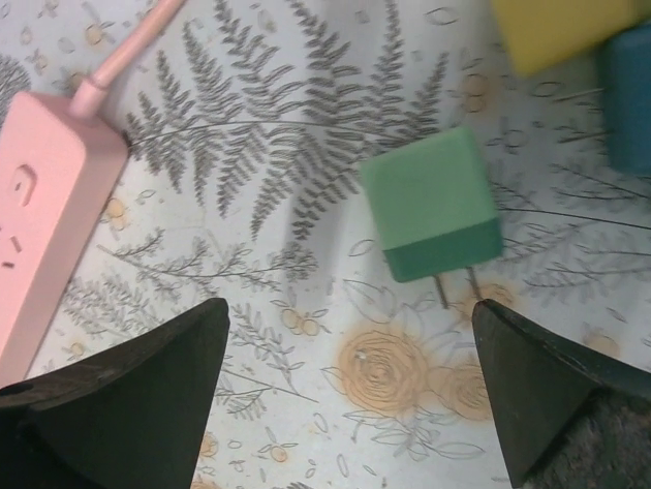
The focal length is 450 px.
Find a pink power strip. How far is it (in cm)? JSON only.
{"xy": [60, 152], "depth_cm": 18.8}
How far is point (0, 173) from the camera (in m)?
0.20
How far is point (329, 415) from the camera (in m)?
0.21
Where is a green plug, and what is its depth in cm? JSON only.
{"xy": [426, 180], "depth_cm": 14.9}
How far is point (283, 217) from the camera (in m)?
0.20
